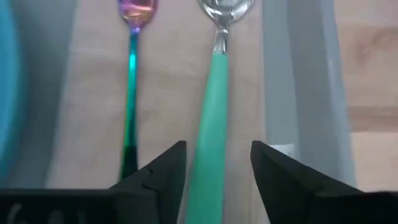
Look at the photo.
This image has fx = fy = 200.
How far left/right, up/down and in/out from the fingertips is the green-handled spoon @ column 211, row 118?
Left 0.4 centimetres, then up 1.4 centimetres, then forward 0.8 centimetres
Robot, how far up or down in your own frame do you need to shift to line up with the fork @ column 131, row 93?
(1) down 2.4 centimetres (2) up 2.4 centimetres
2
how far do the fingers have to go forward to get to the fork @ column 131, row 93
2.3 centimetres
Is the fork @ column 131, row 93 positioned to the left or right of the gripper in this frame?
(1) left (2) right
1
